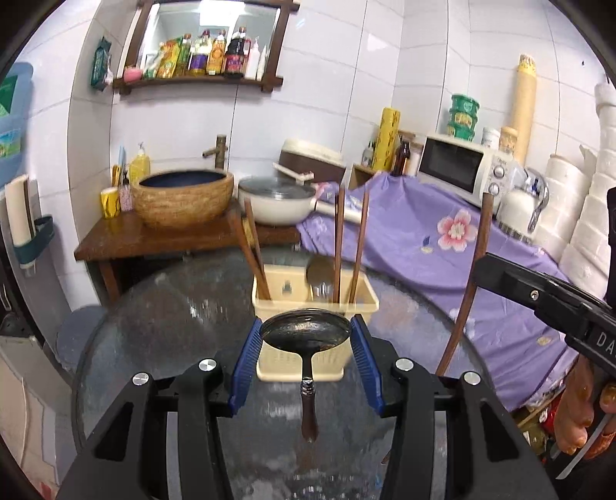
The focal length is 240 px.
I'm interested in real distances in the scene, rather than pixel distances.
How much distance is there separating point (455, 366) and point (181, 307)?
55.7 cm

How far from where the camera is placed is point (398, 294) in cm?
56.2

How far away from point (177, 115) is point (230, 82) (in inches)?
10.68

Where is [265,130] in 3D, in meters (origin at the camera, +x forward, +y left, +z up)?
(0.992, 0.201, 0.610)

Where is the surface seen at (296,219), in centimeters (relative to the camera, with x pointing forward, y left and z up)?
(80.5, 3.9, 13.5)

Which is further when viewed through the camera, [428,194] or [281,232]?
[428,194]

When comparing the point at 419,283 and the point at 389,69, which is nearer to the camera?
the point at 419,283

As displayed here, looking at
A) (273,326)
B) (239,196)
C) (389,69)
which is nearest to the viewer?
(273,326)

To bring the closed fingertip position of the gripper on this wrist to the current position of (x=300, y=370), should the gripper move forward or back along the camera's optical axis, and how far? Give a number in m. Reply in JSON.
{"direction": "forward", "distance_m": 0.185}

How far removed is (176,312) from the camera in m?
0.396

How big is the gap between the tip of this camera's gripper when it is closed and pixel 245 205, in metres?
0.168

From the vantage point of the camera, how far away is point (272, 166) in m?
1.103

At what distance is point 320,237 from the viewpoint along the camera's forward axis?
833mm

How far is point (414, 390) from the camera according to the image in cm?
6.1

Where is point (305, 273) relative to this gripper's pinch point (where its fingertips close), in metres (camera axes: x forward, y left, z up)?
(0.169, 0.002, 0.017)

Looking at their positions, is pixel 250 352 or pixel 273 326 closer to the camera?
pixel 250 352

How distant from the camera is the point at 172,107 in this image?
0.748 m

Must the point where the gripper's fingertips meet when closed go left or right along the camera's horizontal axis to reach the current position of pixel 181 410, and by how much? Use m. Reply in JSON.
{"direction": "left", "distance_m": 0.037}

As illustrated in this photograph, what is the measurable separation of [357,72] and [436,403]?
142.9 cm

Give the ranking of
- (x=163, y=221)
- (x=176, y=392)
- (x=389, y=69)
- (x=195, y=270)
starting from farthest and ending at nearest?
(x=389, y=69), (x=163, y=221), (x=195, y=270), (x=176, y=392)

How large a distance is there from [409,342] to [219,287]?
0.416 metres

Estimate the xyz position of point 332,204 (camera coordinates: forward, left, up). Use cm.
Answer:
(80.7, -8.7, 19.0)

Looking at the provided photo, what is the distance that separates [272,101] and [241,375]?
1.163 m

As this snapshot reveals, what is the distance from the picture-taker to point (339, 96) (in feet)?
3.374

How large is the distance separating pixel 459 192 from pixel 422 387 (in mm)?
1001

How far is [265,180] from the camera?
0.850 meters

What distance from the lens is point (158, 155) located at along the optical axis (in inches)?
32.69
